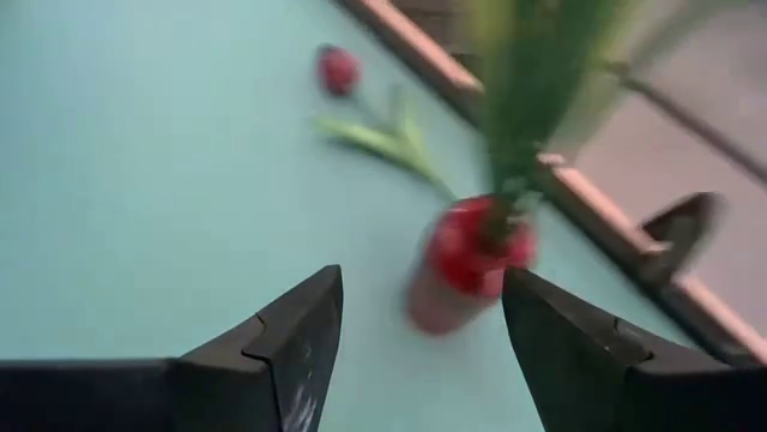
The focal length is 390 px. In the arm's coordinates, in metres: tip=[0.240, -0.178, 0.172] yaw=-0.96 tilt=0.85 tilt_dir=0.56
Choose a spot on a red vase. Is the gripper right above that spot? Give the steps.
Red vase: pixel (457, 286)
Going straight down, the gripper lands at: (387, 364)
Error right in the picture ≈ 0.025 m
Error up in the picture ≈ 0.022 m
Picture right, in the arm's axes = (cos(yaw), sin(yaw)) = (cos(-0.96), sin(-0.96)) = (0.574, -0.819)
Picture up, in the arm's axes = (-sin(yaw), cos(yaw)) = (0.819, 0.574)
Move = error right × picture right + error up × picture up = 0.025 × (0.574, -0.819) + 0.022 × (0.819, 0.574) = (0.032, -0.008) m
Goal = tip + move = (0.240, -0.178) + (0.032, -0.008) = (0.272, -0.186) m
Length of the move = √(0.032² + (-0.008)²) = 0.033 m
Lined up (within 0.02 m)? 0.033 ≥ 0.02, so no
